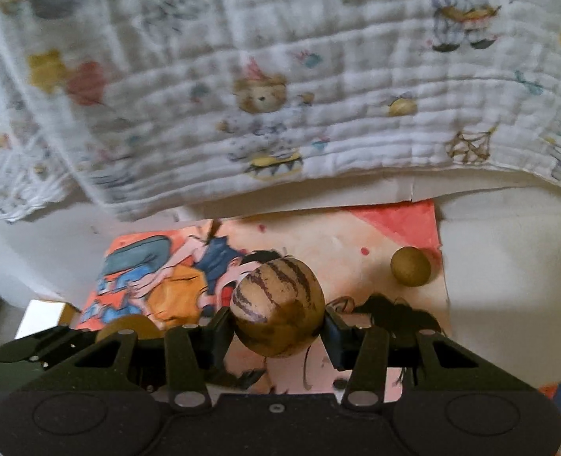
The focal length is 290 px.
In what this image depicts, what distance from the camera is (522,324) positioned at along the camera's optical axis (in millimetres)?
142

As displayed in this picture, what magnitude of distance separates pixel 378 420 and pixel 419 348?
38 millimetres

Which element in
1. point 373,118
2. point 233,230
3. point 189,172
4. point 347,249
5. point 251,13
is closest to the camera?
point 251,13

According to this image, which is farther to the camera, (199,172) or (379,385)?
(199,172)

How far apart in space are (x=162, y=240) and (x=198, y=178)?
0.530 ft

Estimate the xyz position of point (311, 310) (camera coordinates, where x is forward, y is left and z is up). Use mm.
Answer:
(122, -13, -35)

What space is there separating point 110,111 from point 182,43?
0.189 ft

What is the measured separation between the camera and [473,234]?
20.1 centimetres

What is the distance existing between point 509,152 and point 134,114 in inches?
9.03

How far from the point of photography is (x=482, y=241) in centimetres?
19.4

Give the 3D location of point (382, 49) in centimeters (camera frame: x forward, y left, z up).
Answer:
(12.4, -5.2, 9.2)

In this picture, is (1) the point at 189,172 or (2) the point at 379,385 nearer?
(2) the point at 379,385

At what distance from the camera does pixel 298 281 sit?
0.420 feet

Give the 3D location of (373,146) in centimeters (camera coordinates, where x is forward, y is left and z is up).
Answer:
(16.6, -5.5, 4.9)

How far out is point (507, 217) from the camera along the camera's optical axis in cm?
19.5

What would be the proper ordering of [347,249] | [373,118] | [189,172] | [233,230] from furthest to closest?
[233,230], [347,249], [189,172], [373,118]

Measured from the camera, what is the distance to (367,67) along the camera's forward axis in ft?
0.438

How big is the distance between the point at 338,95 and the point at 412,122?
45 mm

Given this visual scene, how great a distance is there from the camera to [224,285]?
252 millimetres

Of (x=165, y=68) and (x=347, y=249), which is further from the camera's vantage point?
(x=347, y=249)

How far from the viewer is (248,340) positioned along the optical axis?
122mm

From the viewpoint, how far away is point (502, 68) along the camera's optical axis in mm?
107

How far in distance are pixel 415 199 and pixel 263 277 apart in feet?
0.458
